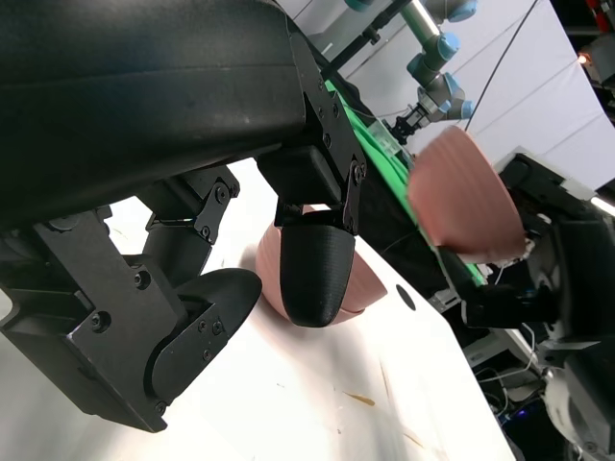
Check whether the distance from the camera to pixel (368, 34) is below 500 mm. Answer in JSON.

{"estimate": false}

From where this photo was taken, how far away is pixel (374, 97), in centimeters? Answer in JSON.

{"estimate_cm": 212}

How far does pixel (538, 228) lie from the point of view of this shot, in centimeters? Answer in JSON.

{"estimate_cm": 27}

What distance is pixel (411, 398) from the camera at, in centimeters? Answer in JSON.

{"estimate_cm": 45}

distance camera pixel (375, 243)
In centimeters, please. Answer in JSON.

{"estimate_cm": 111}

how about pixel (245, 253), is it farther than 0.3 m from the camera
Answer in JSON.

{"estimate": true}

